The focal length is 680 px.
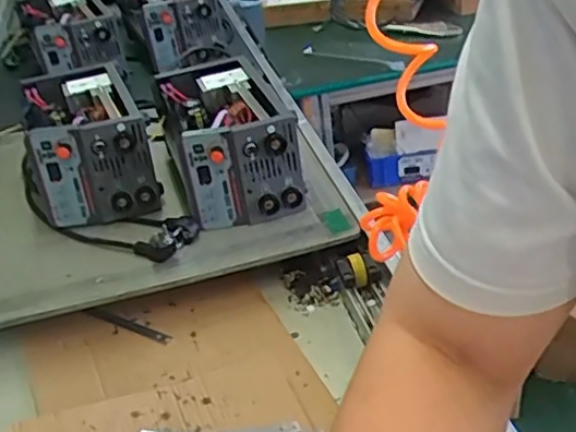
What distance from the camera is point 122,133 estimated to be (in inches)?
38.00

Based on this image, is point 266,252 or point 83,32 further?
point 83,32

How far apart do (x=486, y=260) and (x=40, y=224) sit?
2.961 ft

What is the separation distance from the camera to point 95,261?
951mm

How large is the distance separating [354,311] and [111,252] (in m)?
0.352

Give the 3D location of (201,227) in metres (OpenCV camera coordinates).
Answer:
(-0.123, 0.016, 0.968)

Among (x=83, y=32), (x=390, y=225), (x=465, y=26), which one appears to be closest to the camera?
(x=390, y=225)

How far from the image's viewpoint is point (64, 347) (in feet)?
2.957

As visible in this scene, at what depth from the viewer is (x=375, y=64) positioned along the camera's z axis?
1389 mm

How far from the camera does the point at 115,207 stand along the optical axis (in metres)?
1.022

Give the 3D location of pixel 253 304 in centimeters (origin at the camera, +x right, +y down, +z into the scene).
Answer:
(-4.7, 12.2, 93.2)

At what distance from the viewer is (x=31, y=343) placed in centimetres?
89.9

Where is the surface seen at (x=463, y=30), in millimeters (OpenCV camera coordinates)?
(403, -428, 1537)

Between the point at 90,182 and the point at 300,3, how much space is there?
94.8 cm

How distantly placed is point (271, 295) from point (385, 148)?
0.826 meters

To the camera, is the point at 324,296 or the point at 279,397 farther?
the point at 324,296

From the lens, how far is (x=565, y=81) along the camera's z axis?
23.2cm

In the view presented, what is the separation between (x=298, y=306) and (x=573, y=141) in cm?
71.8

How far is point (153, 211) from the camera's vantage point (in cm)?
104.5

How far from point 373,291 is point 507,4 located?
693 millimetres

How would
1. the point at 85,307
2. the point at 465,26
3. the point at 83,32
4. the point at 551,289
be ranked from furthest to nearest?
1. the point at 465,26
2. the point at 83,32
3. the point at 85,307
4. the point at 551,289

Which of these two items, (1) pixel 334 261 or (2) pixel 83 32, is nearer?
(1) pixel 334 261

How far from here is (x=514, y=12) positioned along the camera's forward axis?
0.238 m
